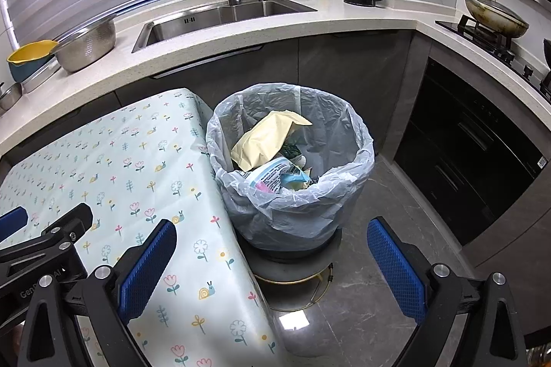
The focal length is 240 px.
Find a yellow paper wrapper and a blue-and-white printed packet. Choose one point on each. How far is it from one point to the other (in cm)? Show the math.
Yellow paper wrapper: at (263, 140), depth: about 38.4 cm
Blue-and-white printed packet: at (271, 180), depth: about 35.2 cm
Offset in the image plane: about 6.3 cm
Depth offset = 38.4 - 35.2 = 3.2 cm
Distance = sqrt(offset in the image plane^2 + depth offset^2) = sqrt(6.3^2 + 3.2^2) = 7.1 cm
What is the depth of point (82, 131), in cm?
41.6
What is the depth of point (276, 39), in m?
0.555
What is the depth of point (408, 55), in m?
0.784
